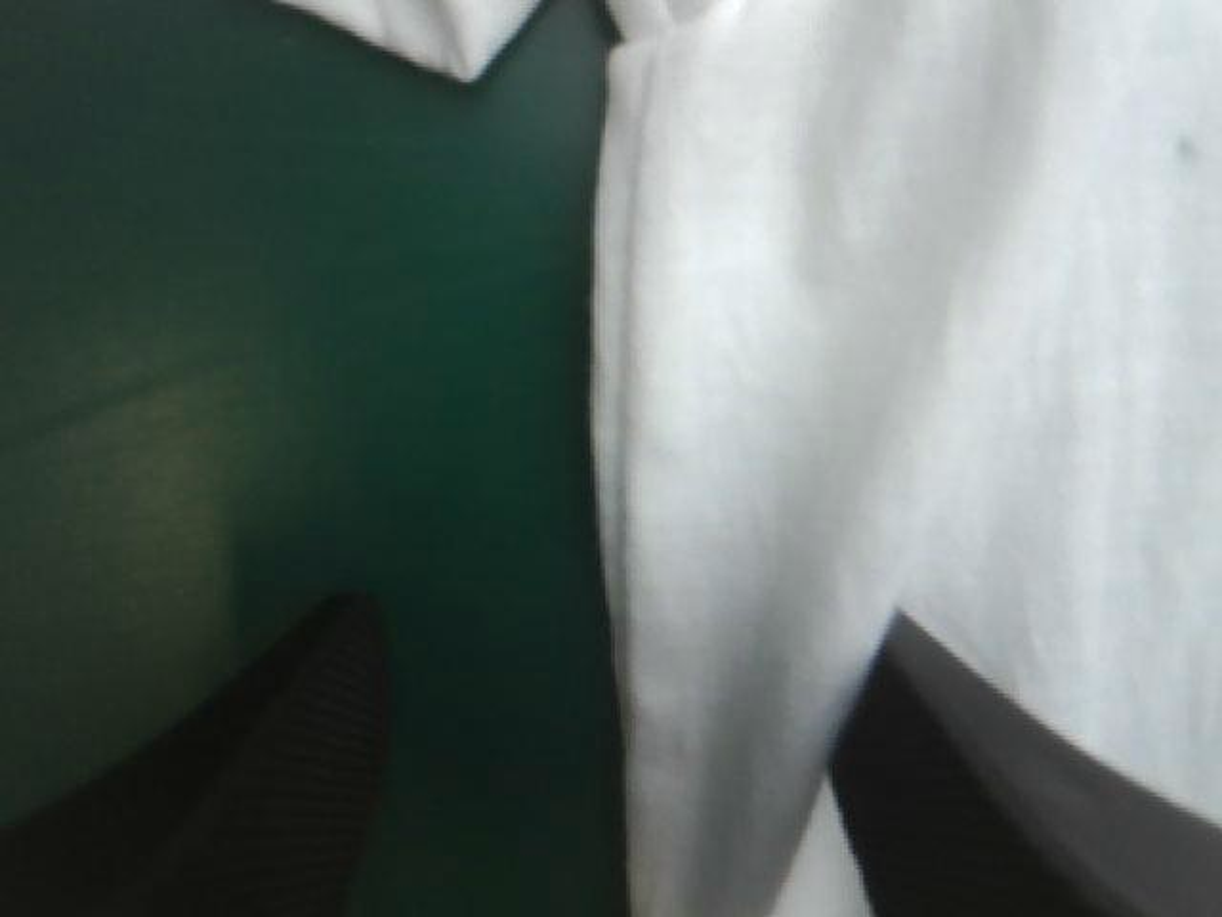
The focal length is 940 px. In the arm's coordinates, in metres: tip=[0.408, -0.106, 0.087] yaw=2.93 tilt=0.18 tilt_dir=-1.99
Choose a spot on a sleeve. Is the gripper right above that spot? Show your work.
Sleeve: pixel (451, 37)
Going straight down, the gripper lands at: (617, 659)
Offset right in the image ≈ -0.016 m
Offset up in the image ≈ 0.076 m
Image right, in the arm's axes = (cos(yaw), sin(yaw)) = (cos(2.93), sin(2.93)) = (-0.978, 0.210)
Image up, in the arm's axes = (-sin(yaw), cos(yaw)) = (-0.210, -0.978)
Move = offset right × image right + offset up × image up = -0.016 × (-0.978, 0.210) + 0.076 × (-0.210, -0.978) = (0.000, -0.078) m
Goal = tip + move = (0.408, -0.106) + (0.000, -0.078) = (0.408, -0.184) m
Distance to move = √(0.000² + (-0.078)²) = 0.078 m
Lined up (within 0.02 m)? 0.078 ≥ 0.02, so no
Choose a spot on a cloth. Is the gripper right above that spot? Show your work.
Cloth: pixel (909, 276)
Going straight down, the gripper lands at: (617, 659)
Offset right in the image ≈ 0.037 m
Offset up in the image ≈ 0.047 m
Image right, in the arm's axes = (cos(yaw), sin(yaw)) = (cos(2.93), sin(2.93)) = (-0.978, 0.210)
Image up, in the arm's axes = (-sin(yaw), cos(yaw)) = (-0.210, -0.978)
Move = offset right × image right + offset up × image up = 0.037 × (-0.978, 0.210) + 0.047 × (-0.210, -0.978) = (-0.046, -0.038) m
Goal = tip + move = (0.408, -0.106) + (-0.046, -0.038) = (0.362, -0.144) m
Distance to move = √((-0.046)² + (-0.038)²) = 0.060 m
Lined up (within 0.02 m)? 0.060 ≥ 0.02, so no
